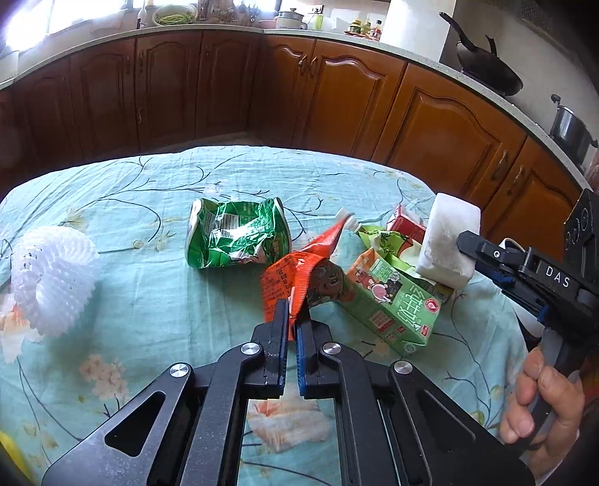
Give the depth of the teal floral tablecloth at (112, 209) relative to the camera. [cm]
about 19.0cm
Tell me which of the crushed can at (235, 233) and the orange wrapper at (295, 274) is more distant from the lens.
the crushed can
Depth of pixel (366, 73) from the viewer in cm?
about 63.1cm
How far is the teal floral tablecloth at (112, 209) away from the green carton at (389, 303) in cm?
about 27.3cm
